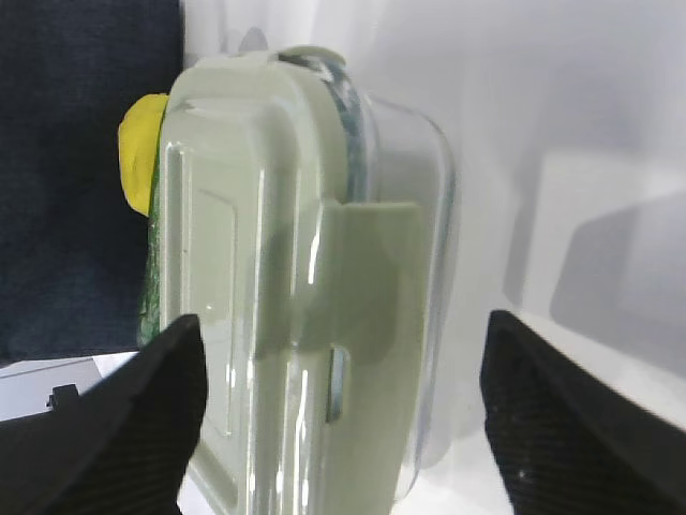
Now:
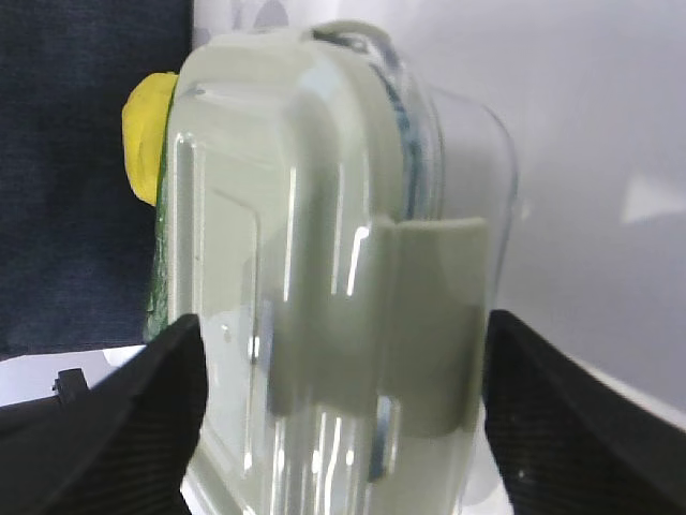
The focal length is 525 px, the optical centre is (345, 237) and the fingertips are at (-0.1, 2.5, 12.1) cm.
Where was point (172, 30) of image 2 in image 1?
[164, 56]
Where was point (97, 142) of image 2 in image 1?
[94, 157]
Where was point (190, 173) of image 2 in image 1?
[179, 176]
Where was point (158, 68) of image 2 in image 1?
[151, 90]
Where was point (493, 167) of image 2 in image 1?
[432, 166]
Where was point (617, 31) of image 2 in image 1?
[529, 48]
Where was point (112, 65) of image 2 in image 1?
[109, 88]
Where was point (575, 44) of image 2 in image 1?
[497, 61]
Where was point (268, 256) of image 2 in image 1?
[244, 243]
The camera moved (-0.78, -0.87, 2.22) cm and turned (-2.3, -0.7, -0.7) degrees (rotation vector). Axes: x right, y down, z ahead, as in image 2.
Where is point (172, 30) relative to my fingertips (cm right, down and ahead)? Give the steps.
In image 1: (164, 56)
Lens distortion: small
Without the rotation = (164, 56) rotated by (2.3, 0.7, 0.7) degrees = (171, 31)
Disparity in x = 171 − 172 = -1 px, too small to triangulate
Estimated depth ≈ 28.5 cm
Right of the camera ≈ -9.3 cm
Down from the camera ≈ -11.1 cm
From the fingertips = (right, down, depth) − fingertips = (-9.3, -11.1, 28.5) − (-0.1, 2.5, 12.1) = (-9.2, -13.6, 16.4) cm
Between the fingers? no
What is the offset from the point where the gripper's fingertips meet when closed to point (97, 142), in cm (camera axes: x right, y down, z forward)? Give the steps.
In image 1: (94, 157)
Lens distortion: small
Without the rotation = (94, 157) rotated by (2.3, 0.7, 0.7) degrees = (101, 133)
Disparity in y = 133 − 142 = -9 px, too small to triangulate
Estimated depth ≈ 27.4 cm
Right of the camera ≈ -12.8 cm
Down from the camera ≈ -4.9 cm
From the fingertips = (right, down, depth) − fingertips = (-12.8, -4.9, 27.4) − (-0.1, 2.5, 12.1) = (-12.7, -7.4, 15.3) cm
Between the fingers? no
